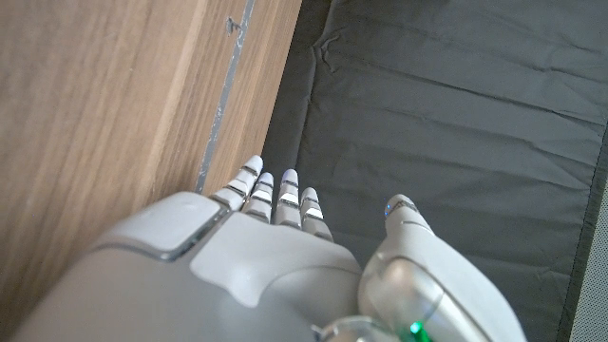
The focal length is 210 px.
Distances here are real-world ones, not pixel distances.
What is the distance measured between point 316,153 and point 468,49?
0.44 m

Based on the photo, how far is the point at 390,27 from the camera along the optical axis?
513 mm

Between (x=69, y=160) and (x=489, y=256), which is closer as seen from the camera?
(x=69, y=160)

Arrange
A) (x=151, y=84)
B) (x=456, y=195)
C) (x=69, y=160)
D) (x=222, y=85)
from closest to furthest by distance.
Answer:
(x=69, y=160) < (x=151, y=84) < (x=222, y=85) < (x=456, y=195)

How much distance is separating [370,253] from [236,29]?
471mm

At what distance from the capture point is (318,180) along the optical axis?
19.56 inches

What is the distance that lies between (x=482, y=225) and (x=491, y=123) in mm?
230

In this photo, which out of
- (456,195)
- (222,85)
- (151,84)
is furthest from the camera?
(456,195)

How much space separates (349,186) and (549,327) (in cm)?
58.5

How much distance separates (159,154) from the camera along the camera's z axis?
0.16 meters

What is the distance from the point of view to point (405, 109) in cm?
50.8

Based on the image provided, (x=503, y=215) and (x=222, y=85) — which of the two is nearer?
(x=222, y=85)

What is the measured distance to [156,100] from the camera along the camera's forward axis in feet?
0.47

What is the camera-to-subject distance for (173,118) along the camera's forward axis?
0.16m

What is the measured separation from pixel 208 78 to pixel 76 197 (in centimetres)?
13.3

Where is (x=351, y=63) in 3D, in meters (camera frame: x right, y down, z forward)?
(0.104, -0.256, 0.507)

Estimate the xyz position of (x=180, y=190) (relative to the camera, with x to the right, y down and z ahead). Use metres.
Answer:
(-0.120, 0.010, 0.199)

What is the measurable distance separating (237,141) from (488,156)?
0.58 metres

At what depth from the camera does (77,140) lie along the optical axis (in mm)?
100

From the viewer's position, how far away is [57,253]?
0.10 meters

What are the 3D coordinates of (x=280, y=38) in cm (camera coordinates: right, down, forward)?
(-5.3, -25.3, 41.2)

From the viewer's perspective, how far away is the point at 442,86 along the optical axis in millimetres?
512

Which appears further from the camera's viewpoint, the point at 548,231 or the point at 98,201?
the point at 548,231
